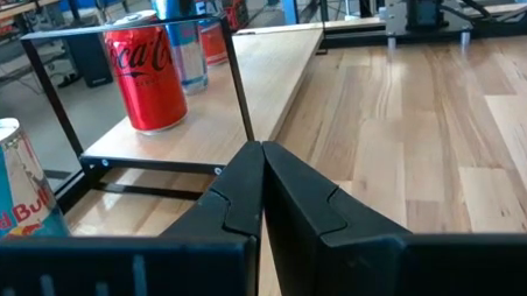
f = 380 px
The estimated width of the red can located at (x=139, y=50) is 6 centimeters.
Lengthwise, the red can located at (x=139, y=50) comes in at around 11 centimeters.
